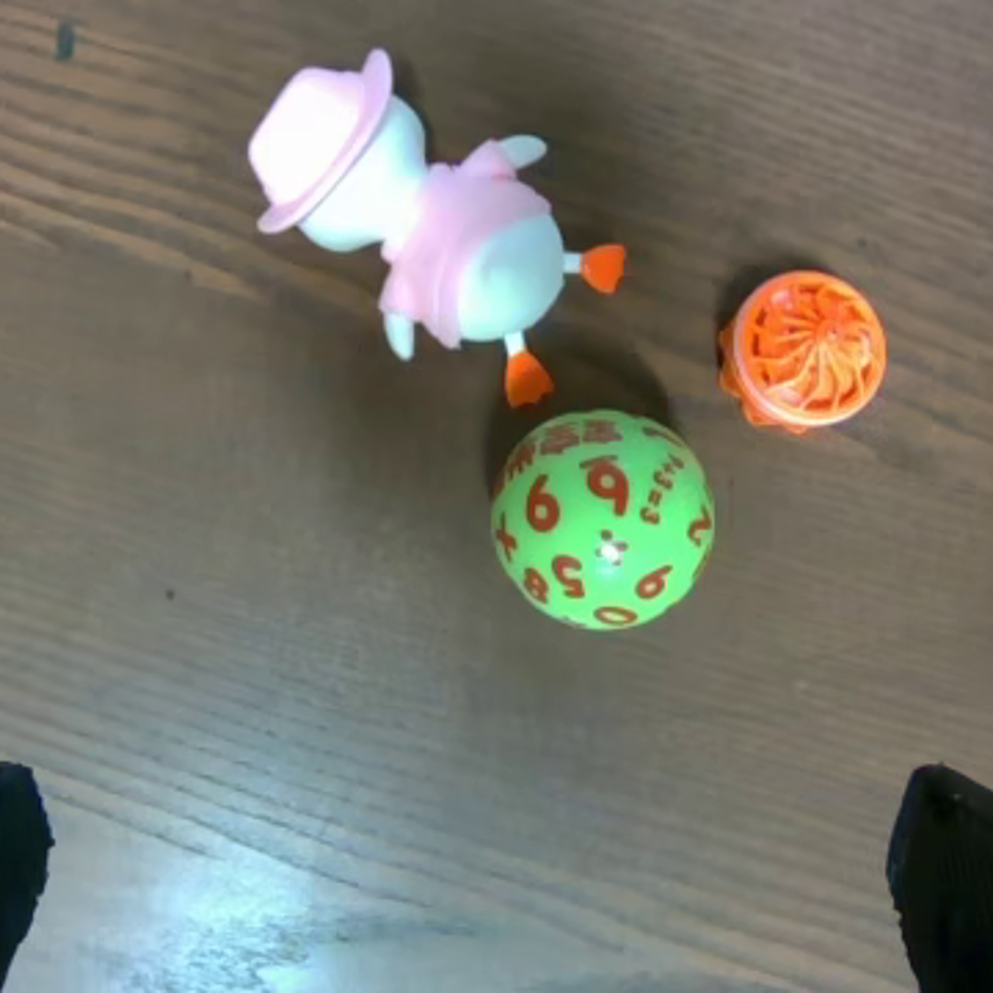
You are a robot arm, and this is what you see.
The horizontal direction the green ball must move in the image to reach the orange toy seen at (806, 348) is right.
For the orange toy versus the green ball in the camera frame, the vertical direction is up.
